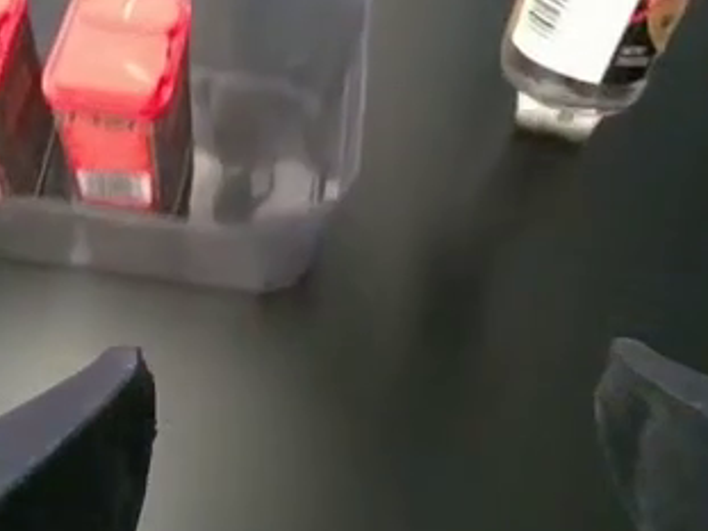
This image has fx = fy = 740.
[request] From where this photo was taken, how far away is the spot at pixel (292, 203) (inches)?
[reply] 14.3 in
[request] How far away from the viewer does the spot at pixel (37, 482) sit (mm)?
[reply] 67 mm
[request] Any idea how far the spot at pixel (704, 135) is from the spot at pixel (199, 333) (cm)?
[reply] 31.5 cm
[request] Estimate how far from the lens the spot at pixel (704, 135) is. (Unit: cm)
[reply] 44.0 cm
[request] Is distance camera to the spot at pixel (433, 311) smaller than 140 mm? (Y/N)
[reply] N
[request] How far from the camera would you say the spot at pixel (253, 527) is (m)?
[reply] 0.289 m
